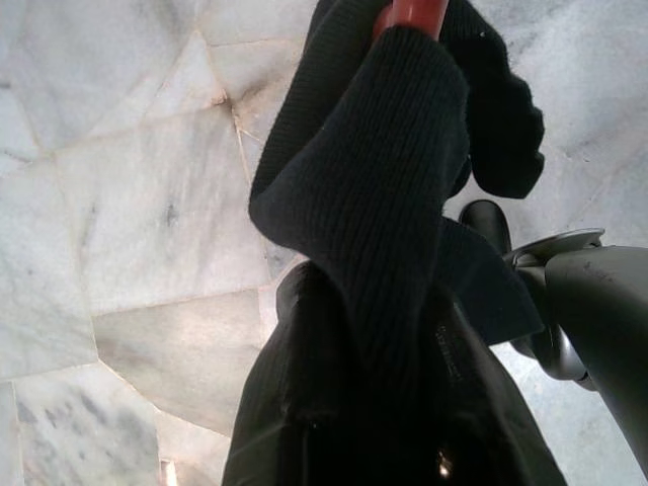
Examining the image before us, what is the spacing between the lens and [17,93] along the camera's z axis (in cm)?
82.1

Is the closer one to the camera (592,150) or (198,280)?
(592,150)

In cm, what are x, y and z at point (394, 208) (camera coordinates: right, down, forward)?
(1.1, -0.6, 6.4)

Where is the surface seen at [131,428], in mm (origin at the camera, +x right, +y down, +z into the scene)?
(-375, 359, 798)

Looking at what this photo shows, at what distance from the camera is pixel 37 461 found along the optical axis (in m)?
0.847

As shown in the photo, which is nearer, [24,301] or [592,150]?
[592,150]

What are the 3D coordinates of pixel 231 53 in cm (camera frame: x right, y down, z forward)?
(-15.9, -32.5, 70.1)

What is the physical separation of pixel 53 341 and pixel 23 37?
0.600 m

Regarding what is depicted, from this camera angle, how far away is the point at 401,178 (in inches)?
2.58

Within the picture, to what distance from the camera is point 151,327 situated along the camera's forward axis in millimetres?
770

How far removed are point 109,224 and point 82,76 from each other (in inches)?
11.30

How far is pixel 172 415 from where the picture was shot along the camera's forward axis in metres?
0.776

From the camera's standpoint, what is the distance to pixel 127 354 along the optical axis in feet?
2.577

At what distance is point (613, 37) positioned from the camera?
58.3cm

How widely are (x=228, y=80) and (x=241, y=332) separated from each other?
0.440 meters

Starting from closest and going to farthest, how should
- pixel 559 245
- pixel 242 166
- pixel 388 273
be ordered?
pixel 388 273
pixel 559 245
pixel 242 166

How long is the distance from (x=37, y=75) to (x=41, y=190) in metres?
0.226

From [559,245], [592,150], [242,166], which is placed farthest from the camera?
[242,166]

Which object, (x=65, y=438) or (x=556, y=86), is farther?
(x=65, y=438)

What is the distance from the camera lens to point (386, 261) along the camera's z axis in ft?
0.203

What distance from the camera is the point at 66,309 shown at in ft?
2.653

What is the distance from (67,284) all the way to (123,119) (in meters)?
0.337

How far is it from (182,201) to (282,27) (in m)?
0.342
